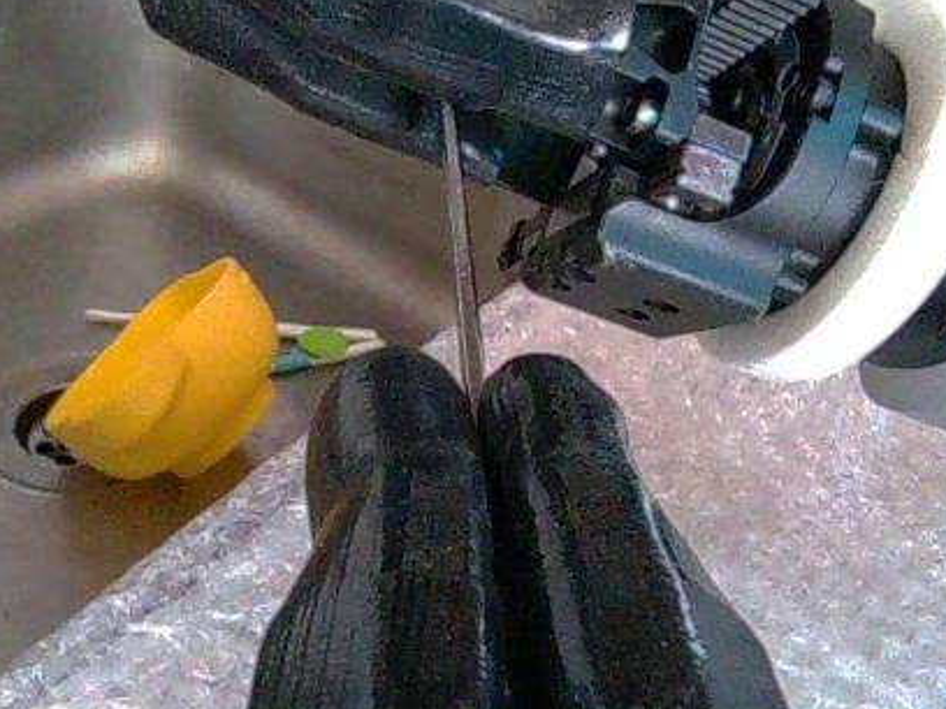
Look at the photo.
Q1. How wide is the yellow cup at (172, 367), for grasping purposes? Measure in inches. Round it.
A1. approximately 4 in

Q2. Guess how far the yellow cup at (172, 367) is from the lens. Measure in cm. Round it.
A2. approximately 38 cm

